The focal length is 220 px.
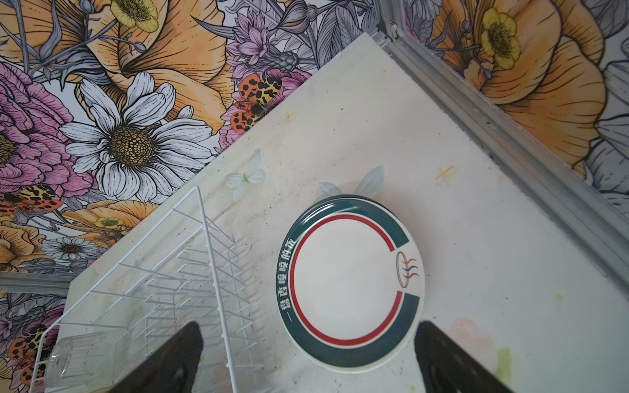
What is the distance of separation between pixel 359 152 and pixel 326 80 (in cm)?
18.2

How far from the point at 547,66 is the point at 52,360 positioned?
0.796 meters

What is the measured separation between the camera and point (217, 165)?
1.712 feet

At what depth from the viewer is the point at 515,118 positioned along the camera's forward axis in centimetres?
28.7

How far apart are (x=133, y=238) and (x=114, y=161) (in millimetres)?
222

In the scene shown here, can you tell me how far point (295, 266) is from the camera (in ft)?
0.969

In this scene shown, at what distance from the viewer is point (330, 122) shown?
15.34 inches

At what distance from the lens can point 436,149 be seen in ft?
0.931

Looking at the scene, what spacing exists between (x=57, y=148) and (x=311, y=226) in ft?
1.760

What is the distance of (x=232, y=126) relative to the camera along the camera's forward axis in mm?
520

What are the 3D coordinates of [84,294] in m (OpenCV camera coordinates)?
(-0.673, 0.240, 0.658)

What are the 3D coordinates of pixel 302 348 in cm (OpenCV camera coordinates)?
(-0.6, 14.8, 24.7)

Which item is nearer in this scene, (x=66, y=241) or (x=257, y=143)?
(x=257, y=143)

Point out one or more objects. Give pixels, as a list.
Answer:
- clear tumbler [77, 357]

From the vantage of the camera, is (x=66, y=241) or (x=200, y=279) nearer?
(x=200, y=279)

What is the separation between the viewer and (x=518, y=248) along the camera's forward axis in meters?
0.216

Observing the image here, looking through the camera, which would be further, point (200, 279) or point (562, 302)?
point (200, 279)

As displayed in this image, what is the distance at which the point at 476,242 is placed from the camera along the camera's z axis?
0.764 ft
